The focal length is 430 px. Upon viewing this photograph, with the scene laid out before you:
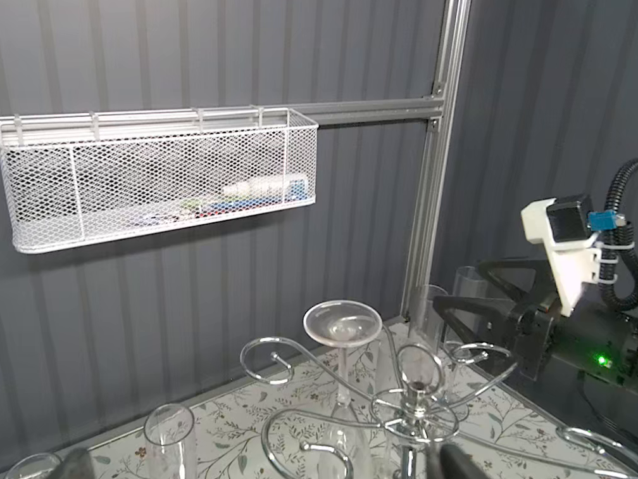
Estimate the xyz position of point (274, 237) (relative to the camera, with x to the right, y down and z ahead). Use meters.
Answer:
(-0.085, -0.004, 0.766)

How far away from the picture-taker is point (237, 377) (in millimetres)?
824

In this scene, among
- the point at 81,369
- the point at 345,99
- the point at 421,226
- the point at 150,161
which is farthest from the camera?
the point at 421,226

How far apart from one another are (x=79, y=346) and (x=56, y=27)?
1.375 ft

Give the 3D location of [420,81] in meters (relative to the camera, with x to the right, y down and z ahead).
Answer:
(0.192, -0.291, 0.864)

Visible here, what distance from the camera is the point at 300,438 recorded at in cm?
69.0

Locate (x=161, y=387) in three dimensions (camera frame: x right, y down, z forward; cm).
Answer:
(-27.9, 24.2, 72.3)

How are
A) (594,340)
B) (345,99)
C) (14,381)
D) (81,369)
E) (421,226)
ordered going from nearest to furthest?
(594,340) → (14,381) → (81,369) → (345,99) → (421,226)

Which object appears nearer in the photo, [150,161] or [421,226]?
[150,161]

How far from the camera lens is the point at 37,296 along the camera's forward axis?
54.8cm

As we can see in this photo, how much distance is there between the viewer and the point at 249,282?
2.518ft

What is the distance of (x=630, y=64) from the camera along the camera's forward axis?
0.663m

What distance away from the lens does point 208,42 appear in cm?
58.1

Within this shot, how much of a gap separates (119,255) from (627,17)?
0.794 metres

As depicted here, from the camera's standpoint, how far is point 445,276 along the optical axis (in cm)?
99.2

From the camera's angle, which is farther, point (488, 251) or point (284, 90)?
point (488, 251)

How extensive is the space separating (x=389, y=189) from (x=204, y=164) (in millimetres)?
484

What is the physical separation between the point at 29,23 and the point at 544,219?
0.570 meters

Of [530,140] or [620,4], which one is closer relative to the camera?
[620,4]

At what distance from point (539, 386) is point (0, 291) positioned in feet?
3.013

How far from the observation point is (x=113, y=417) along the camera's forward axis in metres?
0.684

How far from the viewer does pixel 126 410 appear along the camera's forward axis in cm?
69.4

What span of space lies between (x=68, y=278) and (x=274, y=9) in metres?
0.477
